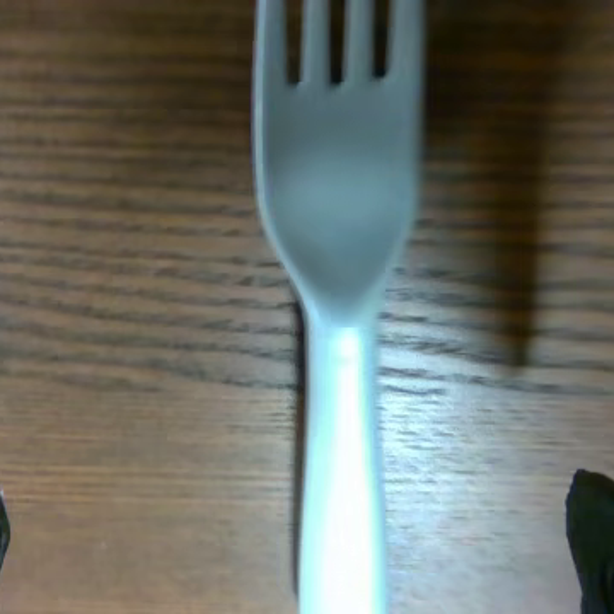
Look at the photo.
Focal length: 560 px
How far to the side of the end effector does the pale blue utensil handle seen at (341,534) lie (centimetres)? right by 1.5 cm
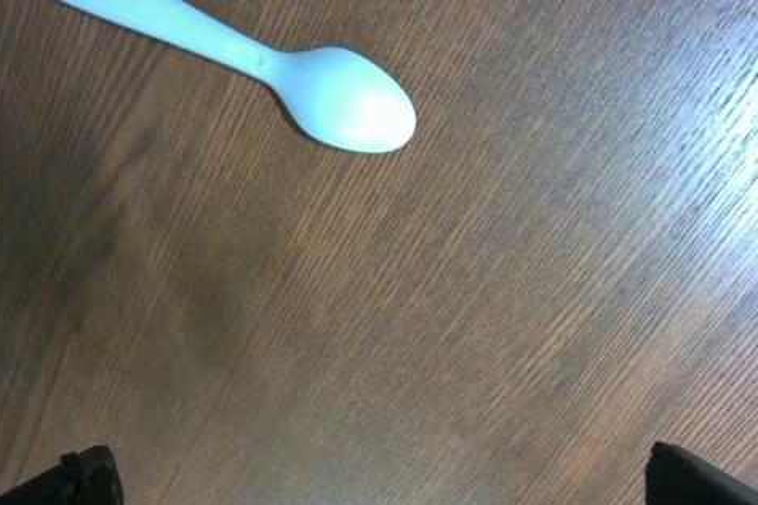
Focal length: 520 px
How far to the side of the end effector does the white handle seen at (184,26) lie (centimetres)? left by 7.0 cm
